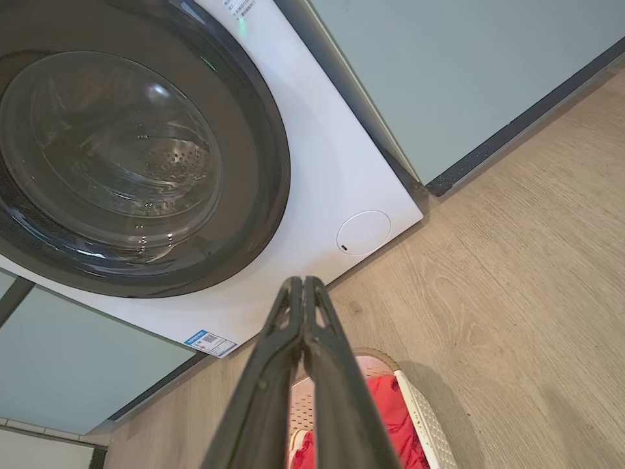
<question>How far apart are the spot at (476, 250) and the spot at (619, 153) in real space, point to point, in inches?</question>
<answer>Just about 10.8 in.</answer>
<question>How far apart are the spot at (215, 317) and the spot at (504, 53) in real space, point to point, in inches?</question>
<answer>Just about 29.0 in.</answer>
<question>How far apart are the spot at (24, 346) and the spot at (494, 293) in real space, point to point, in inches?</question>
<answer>Just about 37.1 in.</answer>
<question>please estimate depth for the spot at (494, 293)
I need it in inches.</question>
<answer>20.8 in from the camera.</answer>
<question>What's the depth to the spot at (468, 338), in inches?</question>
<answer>It's about 20.3 in away.</answer>
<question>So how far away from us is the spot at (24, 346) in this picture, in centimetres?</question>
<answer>Roughly 65.4 cm.</answer>
